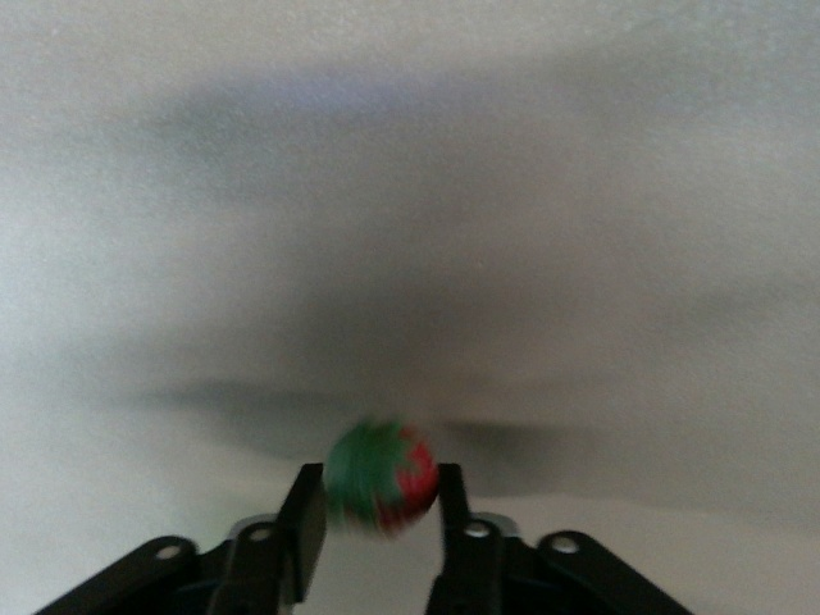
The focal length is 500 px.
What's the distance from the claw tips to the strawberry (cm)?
2.9

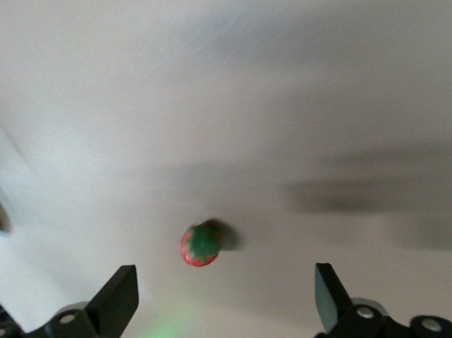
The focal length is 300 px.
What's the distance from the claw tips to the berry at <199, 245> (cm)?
6.5

